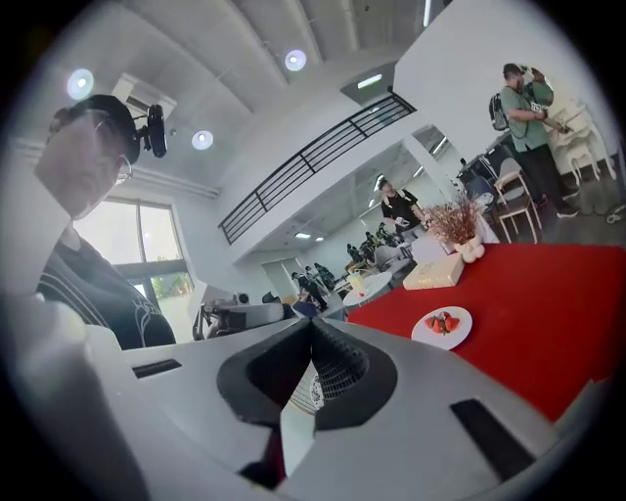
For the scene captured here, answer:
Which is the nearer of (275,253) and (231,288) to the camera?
(231,288)

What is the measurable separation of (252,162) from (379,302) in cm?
417.3

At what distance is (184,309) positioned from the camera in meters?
2.313

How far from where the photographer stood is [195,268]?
2635 mm

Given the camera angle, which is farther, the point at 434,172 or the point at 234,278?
the point at 234,278

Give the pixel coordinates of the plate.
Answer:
(442, 328)

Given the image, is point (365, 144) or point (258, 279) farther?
point (258, 279)

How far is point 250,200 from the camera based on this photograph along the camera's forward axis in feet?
11.682

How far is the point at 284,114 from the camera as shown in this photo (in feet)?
10.144

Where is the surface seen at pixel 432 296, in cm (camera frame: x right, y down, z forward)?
(39.7, 15.9, 39.9)

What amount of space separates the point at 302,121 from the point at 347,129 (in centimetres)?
115.3

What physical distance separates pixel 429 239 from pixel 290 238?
13.077ft

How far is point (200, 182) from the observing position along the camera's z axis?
11.659 feet

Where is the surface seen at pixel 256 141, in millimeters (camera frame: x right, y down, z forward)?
(-1511, -2852, 3301)

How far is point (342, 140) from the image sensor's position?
2.932 metres

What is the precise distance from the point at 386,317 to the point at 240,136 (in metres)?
5.047

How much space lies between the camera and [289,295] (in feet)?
16.553

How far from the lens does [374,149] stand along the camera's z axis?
8.611 ft
